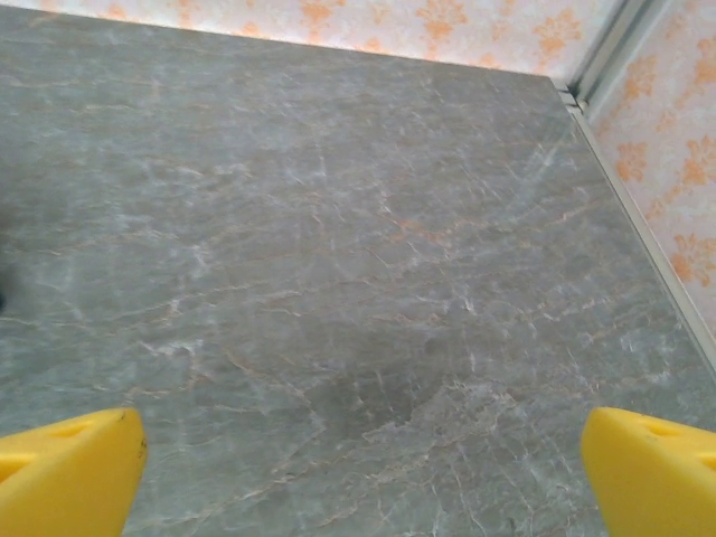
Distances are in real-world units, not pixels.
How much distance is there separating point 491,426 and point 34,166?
364 mm

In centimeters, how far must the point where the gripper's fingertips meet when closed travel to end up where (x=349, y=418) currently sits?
16.0

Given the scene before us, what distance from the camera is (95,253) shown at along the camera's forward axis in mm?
283

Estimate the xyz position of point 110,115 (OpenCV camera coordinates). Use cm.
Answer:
(-21.2, -12.5, 36.4)

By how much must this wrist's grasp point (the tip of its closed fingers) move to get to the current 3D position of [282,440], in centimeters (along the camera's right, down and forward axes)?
(-4.3, 5.8, 13.9)

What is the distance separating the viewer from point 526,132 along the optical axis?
445 mm

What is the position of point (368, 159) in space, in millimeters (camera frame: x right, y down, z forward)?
(5, -92, 380)

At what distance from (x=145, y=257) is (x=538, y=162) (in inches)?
13.79

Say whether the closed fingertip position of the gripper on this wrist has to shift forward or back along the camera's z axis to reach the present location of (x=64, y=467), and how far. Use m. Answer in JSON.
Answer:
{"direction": "back", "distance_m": 0.023}

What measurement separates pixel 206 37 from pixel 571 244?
0.416 m

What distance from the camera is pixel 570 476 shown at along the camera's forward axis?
24.4 centimetres

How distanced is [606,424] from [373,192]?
0.288 metres

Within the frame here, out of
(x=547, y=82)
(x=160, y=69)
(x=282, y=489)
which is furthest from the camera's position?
(x=547, y=82)

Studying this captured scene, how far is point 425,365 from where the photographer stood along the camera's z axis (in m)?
0.272

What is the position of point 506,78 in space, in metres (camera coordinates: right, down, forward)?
(0.167, -0.216, 0.506)

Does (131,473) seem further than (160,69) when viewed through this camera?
No

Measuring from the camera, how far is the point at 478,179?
1.272ft

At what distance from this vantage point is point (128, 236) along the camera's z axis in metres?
0.294

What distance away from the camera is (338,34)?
19.82 inches

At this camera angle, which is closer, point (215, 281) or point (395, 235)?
point (215, 281)

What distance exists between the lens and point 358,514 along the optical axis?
0.712 feet

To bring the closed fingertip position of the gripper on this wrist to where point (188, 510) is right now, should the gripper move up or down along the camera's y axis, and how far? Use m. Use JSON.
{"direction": "down", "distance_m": 0.082}

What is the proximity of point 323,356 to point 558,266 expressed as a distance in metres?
0.199

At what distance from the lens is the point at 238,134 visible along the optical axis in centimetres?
37.4

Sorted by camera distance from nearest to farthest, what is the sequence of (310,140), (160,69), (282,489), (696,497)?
(696,497), (282,489), (310,140), (160,69)

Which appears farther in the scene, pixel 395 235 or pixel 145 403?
pixel 395 235

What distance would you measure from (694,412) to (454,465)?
0.559ft
